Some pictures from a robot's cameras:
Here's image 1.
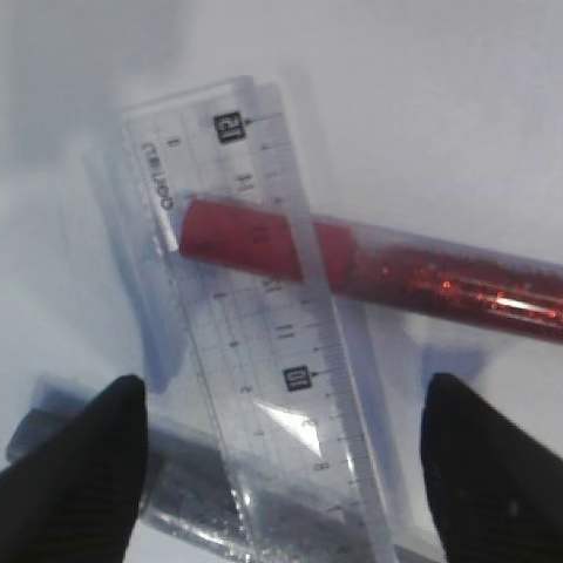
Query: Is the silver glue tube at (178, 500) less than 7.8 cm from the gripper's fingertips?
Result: Yes
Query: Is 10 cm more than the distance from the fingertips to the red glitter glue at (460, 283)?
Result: Yes
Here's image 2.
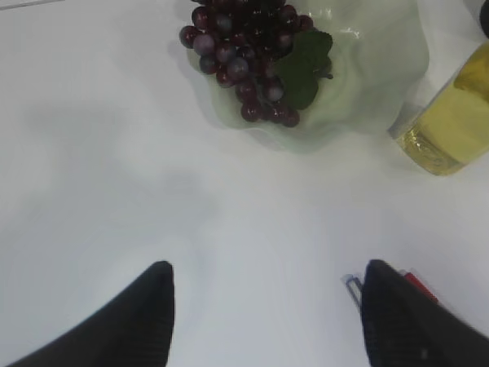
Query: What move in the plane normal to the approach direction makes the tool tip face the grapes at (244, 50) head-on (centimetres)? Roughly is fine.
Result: The move is 2 cm left and 5 cm up.
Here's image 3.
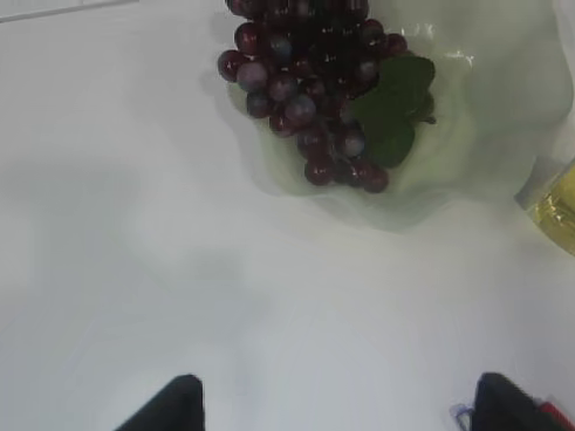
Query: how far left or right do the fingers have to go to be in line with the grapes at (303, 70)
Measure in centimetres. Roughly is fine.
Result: Just about 2 cm left.
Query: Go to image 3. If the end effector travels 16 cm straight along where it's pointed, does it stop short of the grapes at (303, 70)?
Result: Yes
